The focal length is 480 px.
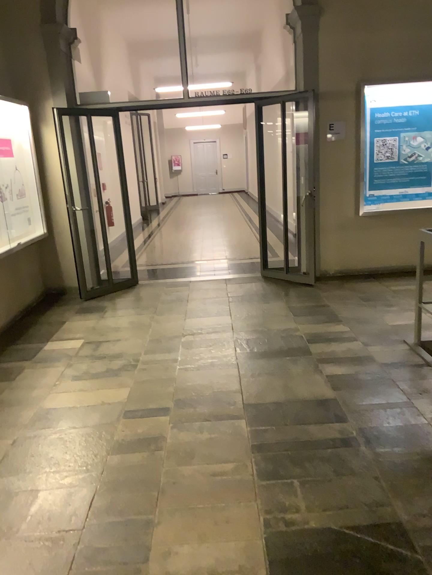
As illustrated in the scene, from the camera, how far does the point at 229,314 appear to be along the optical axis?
4715 mm

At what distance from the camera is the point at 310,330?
4188 mm

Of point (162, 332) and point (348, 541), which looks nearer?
point (348, 541)

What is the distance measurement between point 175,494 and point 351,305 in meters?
3.06

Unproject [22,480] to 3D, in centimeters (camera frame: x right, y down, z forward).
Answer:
(-97, 100, 241)

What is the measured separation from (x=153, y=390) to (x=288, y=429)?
39.7 inches

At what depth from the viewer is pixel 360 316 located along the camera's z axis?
445 cm

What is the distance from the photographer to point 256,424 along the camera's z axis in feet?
9.08

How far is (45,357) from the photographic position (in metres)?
3.98

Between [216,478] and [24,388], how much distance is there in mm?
1767

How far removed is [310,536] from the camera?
193 centimetres

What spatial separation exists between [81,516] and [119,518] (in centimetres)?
18

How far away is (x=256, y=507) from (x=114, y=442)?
3.10ft

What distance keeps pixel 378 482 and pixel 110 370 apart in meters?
2.12

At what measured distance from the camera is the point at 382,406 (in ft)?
9.39

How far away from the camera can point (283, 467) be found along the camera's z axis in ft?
7.77

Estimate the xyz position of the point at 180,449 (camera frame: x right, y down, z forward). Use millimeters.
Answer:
(-189, 906, 2578)

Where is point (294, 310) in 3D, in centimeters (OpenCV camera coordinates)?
(79, 28, 473)

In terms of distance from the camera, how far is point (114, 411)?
303 cm
